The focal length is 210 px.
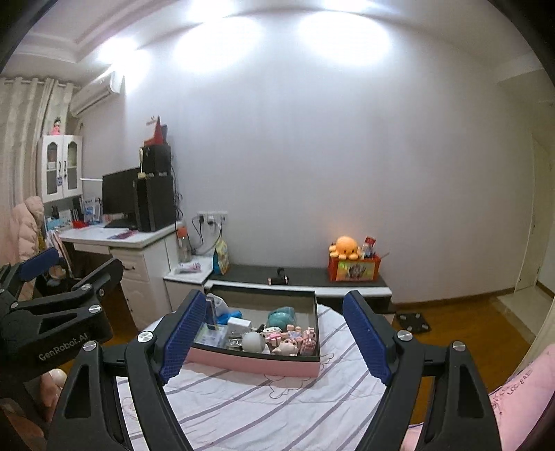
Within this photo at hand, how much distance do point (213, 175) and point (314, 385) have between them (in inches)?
55.92

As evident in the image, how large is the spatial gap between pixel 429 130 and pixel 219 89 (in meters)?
1.609

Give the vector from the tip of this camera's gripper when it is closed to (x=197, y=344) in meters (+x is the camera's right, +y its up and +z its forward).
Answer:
(-0.138, -0.157, 0.209)

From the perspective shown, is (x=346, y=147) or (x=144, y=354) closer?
(x=144, y=354)

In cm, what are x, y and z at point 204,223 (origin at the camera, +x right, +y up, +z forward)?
(-50.4, 10.4, 152.8)

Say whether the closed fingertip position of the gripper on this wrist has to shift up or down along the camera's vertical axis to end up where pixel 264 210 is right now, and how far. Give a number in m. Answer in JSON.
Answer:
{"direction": "up", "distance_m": 0.228}

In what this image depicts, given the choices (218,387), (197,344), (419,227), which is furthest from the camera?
(419,227)

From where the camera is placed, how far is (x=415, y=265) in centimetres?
143.5

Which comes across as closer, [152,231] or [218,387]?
[218,387]

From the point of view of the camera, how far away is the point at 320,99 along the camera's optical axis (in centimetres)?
121.2

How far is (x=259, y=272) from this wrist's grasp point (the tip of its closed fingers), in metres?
1.345

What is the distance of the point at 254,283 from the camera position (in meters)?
1.309

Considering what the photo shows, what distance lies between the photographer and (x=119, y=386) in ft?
0.806

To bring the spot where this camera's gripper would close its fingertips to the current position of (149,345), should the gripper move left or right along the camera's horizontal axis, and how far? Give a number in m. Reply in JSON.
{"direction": "left", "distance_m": 0.053}

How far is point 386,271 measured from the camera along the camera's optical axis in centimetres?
147.8

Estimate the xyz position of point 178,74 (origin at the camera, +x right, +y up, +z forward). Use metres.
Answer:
(-0.773, 1.336, 1.239)

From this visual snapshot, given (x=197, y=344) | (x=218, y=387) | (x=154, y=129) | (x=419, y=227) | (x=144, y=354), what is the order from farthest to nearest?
(x=419, y=227)
(x=154, y=129)
(x=197, y=344)
(x=218, y=387)
(x=144, y=354)

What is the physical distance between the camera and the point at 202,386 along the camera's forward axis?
29.8cm

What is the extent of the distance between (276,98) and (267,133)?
0.900ft

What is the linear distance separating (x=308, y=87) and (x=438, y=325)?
2.070m

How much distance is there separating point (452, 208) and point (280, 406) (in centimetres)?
182.4

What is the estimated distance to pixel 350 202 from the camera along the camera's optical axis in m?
1.383

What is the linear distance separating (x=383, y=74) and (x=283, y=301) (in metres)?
1.686

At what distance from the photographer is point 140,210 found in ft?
3.967

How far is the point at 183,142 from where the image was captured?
139.2 cm

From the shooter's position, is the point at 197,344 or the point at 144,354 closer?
the point at 144,354

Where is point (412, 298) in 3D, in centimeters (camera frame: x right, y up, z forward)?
(120.0, -52.2, 151.0)
